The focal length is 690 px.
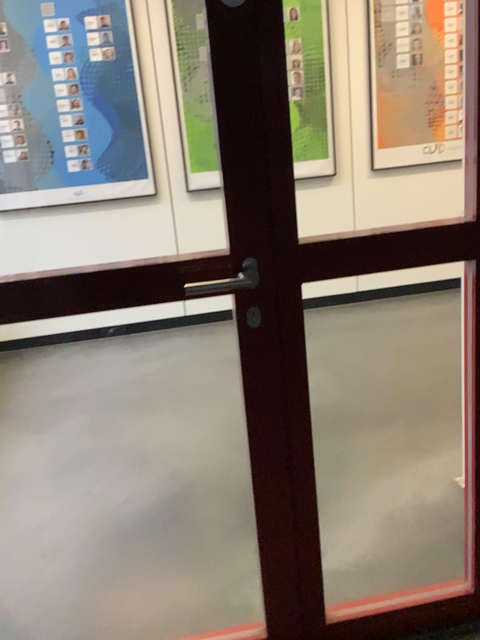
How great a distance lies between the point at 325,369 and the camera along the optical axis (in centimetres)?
359

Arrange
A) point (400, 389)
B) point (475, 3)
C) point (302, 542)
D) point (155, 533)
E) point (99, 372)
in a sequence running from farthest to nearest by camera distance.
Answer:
point (99, 372), point (400, 389), point (155, 533), point (302, 542), point (475, 3)

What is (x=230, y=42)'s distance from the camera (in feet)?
4.29

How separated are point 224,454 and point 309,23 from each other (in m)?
2.51

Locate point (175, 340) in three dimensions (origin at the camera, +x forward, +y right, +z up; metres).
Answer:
(4.20, -0.39, -0.12)

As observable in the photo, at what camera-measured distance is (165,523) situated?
245 cm

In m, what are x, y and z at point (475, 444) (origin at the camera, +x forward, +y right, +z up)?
(1.72, 0.59, -0.31)

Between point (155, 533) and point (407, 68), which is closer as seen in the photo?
point (155, 533)

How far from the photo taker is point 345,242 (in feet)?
4.95

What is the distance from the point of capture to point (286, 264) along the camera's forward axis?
1491 mm

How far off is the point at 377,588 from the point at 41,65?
10.2ft

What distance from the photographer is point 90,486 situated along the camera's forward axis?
271 centimetres

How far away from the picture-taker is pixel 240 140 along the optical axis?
137cm

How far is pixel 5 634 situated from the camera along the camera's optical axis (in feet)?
6.64

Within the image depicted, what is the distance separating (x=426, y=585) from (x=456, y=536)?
9.0 inches

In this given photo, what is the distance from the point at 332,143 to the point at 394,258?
276 cm

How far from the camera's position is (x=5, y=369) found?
13.1ft

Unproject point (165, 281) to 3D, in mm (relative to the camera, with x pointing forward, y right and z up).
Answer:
(1448, -156, 82)

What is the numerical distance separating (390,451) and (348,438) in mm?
202

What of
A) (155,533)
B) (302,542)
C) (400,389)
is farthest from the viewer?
(400,389)

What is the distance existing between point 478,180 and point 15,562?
6.13 feet

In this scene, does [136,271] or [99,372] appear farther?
[99,372]

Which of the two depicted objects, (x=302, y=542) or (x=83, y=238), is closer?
(x=302, y=542)
